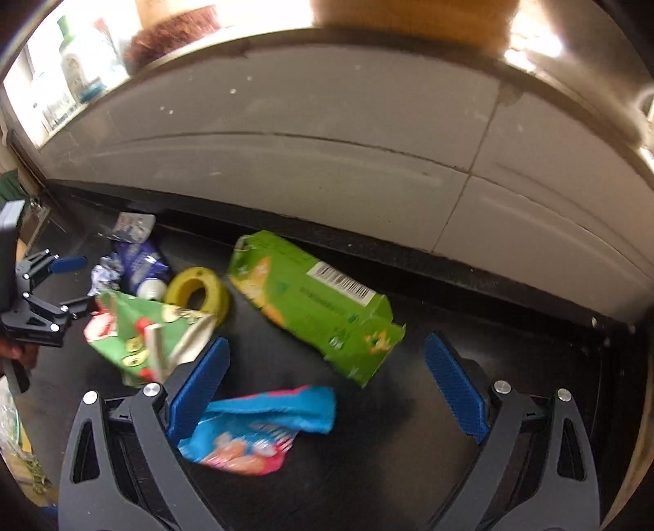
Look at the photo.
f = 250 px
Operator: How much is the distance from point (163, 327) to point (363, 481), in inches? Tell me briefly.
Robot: The distance from point (163, 327) to point (363, 481) is 7 inches.
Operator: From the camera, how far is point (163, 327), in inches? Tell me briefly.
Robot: Point (163, 327) lies at roughly 5 inches from the camera.
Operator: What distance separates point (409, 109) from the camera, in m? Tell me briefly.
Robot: The camera sees point (409, 109) at a depth of 0.08 metres.
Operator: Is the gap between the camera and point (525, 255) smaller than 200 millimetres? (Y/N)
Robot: Y
